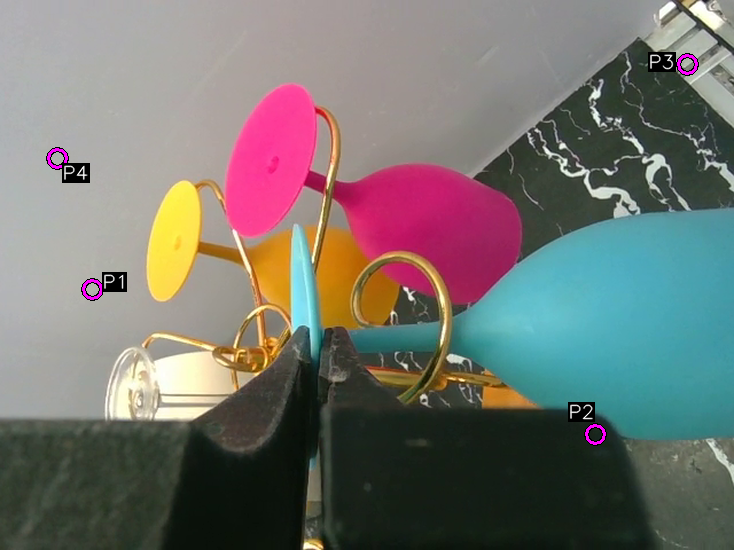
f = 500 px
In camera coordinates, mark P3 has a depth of 17.9 inches.
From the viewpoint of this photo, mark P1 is 23.2 inches away.
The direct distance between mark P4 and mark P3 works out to 22.5 inches.
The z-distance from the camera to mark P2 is 1.3 inches.
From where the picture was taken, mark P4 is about 17.1 inches away.
